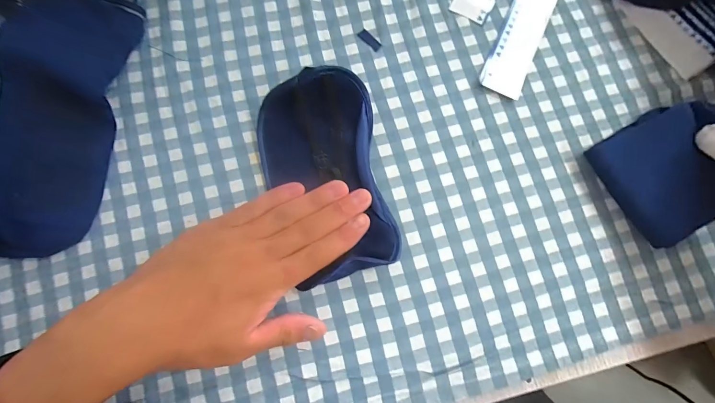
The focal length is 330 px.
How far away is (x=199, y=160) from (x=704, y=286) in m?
0.41

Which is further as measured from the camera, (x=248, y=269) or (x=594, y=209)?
(x=594, y=209)

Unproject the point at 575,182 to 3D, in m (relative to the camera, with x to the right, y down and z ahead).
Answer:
(0.178, -0.016, 0.268)

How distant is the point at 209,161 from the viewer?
266 millimetres

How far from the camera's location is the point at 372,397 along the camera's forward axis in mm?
237

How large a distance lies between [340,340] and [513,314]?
133 millimetres

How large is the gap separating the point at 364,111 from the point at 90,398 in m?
0.25

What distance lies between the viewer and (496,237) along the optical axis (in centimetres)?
25.9

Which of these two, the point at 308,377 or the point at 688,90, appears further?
the point at 688,90

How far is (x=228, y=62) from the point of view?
278 mm

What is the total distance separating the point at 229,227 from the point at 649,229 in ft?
1.04

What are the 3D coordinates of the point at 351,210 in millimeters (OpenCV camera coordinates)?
(-4, 7, 245)

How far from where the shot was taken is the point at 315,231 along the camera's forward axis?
0.24m

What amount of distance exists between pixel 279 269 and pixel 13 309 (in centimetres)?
20.7

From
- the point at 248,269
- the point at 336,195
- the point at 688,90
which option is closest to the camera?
the point at 248,269

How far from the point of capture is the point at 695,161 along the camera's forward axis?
254mm

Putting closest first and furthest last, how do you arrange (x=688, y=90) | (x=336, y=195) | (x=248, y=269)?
(x=248, y=269)
(x=336, y=195)
(x=688, y=90)

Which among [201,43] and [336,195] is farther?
[201,43]

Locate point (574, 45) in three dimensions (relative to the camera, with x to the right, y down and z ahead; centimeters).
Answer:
(19.0, -13.6, 28.7)

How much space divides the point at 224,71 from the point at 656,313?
393mm

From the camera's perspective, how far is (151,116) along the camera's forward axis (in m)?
0.27

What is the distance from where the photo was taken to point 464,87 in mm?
278

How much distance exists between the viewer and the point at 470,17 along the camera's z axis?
0.942ft
